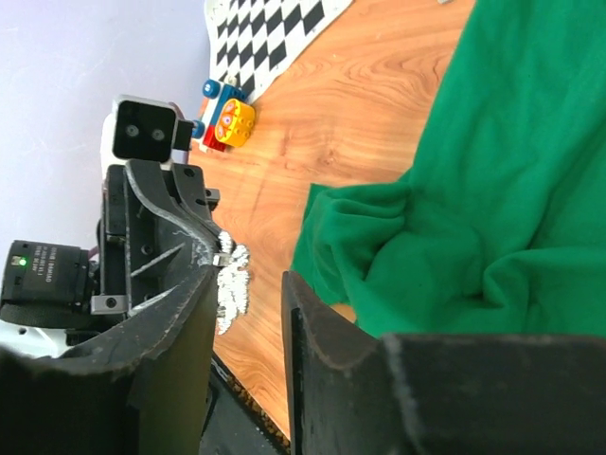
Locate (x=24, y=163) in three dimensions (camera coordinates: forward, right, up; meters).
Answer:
(0.644, -0.474, 0.109)

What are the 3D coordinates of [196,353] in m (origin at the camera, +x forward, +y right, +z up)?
(0.101, -0.027, -0.032)

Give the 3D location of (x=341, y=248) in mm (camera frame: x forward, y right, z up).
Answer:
(221, 20, -11)

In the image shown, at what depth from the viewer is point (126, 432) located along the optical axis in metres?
0.058

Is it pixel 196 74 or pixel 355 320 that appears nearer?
pixel 355 320

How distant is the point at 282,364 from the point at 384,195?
0.221 m

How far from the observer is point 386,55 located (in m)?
0.414

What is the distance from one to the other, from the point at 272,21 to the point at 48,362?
26.03 inches

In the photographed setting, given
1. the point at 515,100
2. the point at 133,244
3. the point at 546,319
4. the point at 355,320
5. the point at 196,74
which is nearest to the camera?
the point at 133,244

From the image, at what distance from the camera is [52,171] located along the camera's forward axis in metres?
0.672

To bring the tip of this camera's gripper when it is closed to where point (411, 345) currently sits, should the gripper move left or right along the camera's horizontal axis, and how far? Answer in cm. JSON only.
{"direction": "right", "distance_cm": 3.0}

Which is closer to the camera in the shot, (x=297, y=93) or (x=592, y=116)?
(x=592, y=116)

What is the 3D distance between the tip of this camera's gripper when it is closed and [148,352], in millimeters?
79

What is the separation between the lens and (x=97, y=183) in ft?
2.362

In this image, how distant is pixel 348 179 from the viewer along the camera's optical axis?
41.3cm

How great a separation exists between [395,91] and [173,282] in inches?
11.32

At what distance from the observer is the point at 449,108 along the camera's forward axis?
1.036 feet

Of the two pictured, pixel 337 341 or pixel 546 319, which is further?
pixel 546 319

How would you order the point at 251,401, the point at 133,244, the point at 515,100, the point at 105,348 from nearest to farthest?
the point at 105,348, the point at 133,244, the point at 515,100, the point at 251,401

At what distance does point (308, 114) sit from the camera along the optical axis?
0.490 meters

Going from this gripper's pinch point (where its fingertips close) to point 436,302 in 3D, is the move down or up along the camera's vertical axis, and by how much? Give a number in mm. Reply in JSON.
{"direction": "down", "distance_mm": 25}

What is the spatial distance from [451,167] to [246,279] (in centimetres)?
20.9

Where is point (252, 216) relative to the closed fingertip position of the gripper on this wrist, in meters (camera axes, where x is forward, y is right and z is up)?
(0.382, -0.047, 0.031)

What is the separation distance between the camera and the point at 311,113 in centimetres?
48.7

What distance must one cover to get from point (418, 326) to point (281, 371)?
0.240 metres

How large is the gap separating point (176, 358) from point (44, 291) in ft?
0.804

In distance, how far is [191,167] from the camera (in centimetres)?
26.5
